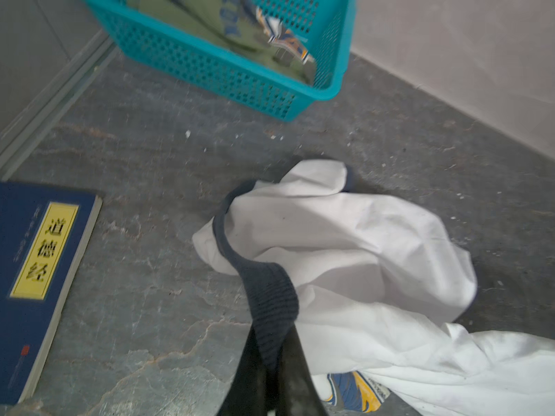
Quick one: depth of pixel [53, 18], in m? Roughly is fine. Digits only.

0.31

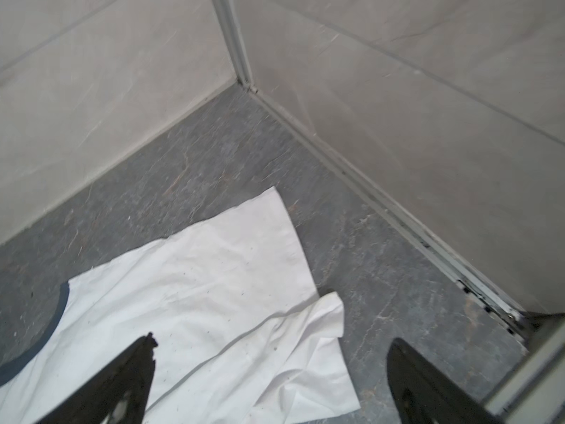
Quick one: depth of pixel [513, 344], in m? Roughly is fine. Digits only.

0.30

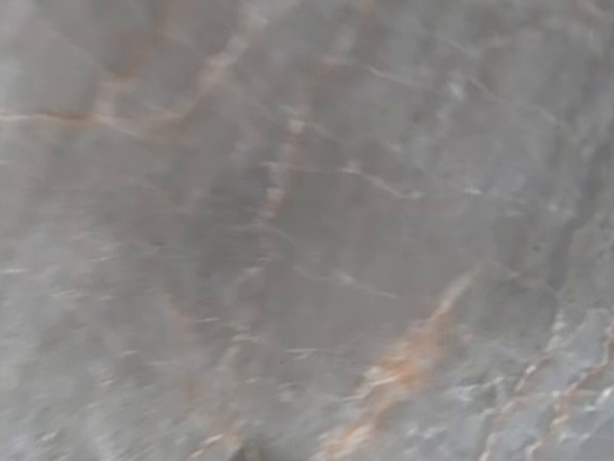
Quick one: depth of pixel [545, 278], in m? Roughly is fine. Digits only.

0.14

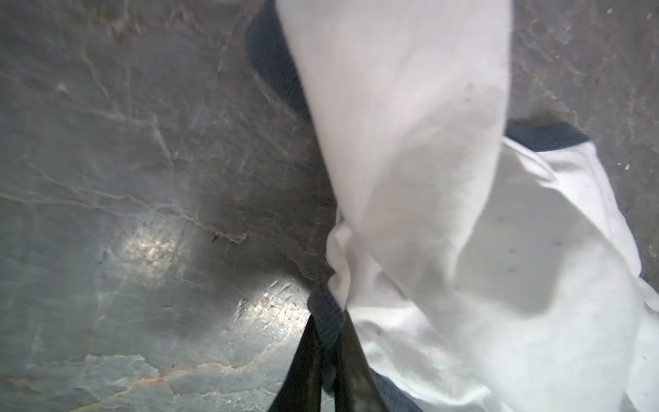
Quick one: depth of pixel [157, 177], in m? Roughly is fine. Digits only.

0.09

